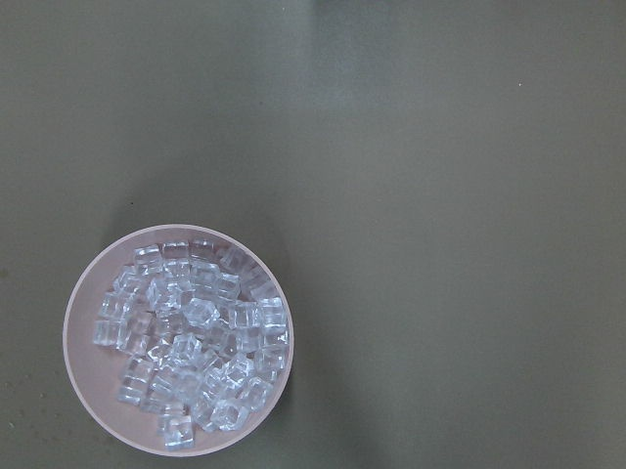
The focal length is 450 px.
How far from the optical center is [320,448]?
1.558ft

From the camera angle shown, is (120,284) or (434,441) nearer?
(120,284)

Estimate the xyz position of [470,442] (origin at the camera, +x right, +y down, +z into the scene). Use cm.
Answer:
(16.3, 21.7, 46.9)

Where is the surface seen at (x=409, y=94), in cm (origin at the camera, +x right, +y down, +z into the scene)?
(9.9, -14.4, 46.9)

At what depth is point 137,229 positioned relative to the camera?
1.579ft

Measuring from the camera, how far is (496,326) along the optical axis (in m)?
0.47

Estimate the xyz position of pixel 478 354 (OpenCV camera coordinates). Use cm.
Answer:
(17.1, 12.6, 46.9)

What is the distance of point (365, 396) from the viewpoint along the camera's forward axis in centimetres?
47.3

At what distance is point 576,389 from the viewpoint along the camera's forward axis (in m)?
0.47

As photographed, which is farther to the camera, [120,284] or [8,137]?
[8,137]

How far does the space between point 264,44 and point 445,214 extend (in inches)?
10.22

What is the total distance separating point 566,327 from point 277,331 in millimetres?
303

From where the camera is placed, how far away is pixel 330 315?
47.5cm

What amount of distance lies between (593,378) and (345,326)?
0.853ft

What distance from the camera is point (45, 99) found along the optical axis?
483mm

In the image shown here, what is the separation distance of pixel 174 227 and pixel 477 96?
329 mm

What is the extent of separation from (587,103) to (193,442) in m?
0.50

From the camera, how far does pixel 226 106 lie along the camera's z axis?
476 millimetres

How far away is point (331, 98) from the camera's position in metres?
0.47

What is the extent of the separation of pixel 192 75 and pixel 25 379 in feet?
1.22
